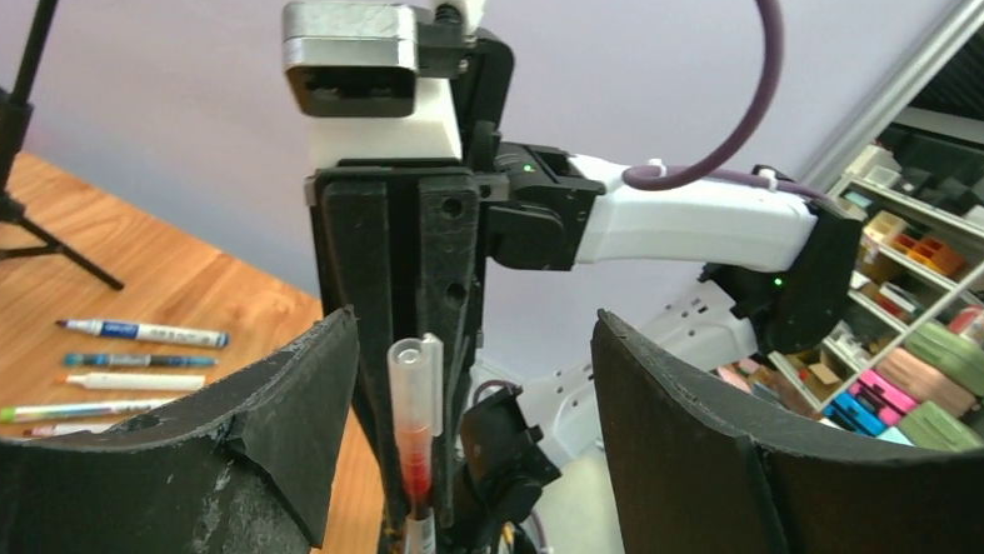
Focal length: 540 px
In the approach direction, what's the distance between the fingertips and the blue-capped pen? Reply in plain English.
Approximately 4.9 inches.

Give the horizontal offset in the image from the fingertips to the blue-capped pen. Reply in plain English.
12.7 inches left.

